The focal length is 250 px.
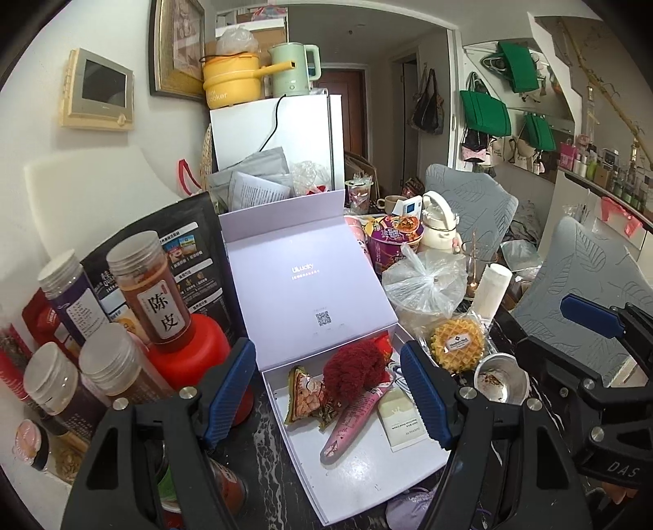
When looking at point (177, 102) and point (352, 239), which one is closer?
point (352, 239)

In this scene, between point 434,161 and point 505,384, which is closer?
point 505,384

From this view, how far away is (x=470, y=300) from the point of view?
484 mm

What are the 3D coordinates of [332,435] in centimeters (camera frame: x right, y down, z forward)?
(0.9, 20.6, 27.6)

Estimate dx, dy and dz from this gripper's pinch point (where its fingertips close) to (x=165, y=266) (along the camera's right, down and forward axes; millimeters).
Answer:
(-149, -44, 70)

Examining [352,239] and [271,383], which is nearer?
[271,383]

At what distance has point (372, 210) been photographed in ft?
2.80

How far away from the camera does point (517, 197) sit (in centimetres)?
164.6

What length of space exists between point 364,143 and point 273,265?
3750mm

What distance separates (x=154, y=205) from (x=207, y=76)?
624mm

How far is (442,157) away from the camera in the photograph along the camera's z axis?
1.73 m

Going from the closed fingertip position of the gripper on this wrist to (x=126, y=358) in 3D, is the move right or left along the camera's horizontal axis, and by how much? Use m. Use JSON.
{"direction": "left", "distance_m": 0.154}

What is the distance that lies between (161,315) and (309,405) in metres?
0.21

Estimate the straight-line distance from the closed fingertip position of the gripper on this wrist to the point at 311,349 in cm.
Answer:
22.0

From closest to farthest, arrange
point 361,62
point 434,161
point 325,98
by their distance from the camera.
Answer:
point 325,98, point 434,161, point 361,62

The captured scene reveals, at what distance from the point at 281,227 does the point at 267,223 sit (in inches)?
1.09

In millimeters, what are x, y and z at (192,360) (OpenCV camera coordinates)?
(-138, 88, 224)

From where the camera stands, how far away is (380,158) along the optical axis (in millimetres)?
3283

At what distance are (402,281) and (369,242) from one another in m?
0.17

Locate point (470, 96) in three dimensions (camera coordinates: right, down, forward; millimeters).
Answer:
(1035, -1277, 1214)

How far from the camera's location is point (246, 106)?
2.426 ft

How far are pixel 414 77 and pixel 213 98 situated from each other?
2563 mm

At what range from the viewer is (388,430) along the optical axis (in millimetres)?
277

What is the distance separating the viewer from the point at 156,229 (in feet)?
0.85

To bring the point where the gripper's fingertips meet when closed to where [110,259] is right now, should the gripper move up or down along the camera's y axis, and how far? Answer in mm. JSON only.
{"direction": "up", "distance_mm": 50}

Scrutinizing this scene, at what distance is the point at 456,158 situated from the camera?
1.61m

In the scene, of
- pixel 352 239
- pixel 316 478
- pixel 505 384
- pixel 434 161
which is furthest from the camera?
pixel 434 161
